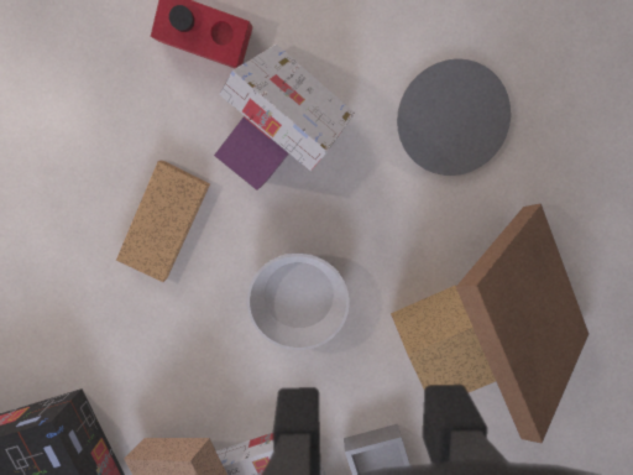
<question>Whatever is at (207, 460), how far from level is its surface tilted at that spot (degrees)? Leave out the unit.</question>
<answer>65</answer>
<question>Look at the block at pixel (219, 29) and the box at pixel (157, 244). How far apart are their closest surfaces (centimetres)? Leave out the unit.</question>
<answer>9.4</answer>
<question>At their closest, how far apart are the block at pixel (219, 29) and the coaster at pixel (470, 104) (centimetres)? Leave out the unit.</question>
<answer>13.8</answer>
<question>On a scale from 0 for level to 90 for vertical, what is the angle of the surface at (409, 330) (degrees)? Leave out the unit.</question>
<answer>90</answer>
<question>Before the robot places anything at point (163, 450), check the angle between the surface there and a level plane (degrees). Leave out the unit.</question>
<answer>90</answer>
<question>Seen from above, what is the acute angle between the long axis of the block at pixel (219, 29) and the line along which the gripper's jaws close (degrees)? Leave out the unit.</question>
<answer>20</answer>
